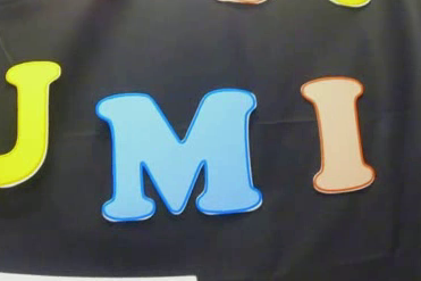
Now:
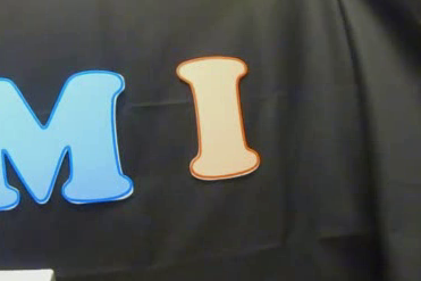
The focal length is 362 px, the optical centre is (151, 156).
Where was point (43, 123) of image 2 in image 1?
[181, 137]
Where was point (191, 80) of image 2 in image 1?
[314, 99]
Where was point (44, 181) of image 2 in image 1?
[180, 193]
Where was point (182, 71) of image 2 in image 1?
[306, 90]
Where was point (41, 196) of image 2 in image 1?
[176, 207]
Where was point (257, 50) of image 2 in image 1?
[371, 71]
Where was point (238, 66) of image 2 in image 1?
[356, 86]
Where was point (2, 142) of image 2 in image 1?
[141, 155]
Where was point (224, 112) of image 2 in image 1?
[343, 129]
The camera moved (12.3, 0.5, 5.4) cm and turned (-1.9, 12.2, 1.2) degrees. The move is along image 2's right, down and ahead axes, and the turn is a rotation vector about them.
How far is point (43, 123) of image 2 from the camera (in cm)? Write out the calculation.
In image 1: (181, 137)
Lens distortion: too large to triangulate
Estimated depth ≈ 73.1 cm
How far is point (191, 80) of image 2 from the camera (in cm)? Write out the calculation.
In image 1: (314, 99)
Lens distortion: too large to triangulate
Estimated depth ≈ 79.1 cm
